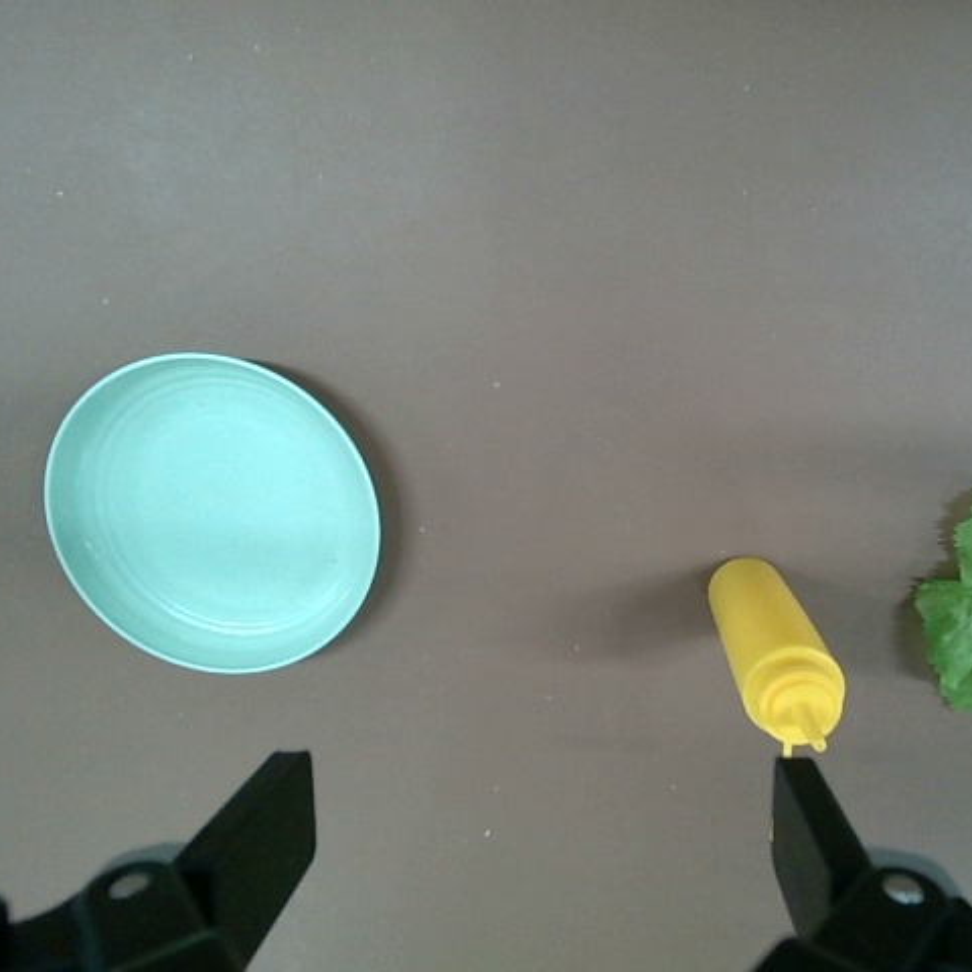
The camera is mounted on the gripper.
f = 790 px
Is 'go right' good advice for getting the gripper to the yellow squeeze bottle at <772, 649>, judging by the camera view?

Yes

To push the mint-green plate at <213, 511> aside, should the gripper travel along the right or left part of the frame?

Left

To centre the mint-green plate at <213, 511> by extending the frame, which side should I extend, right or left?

Left

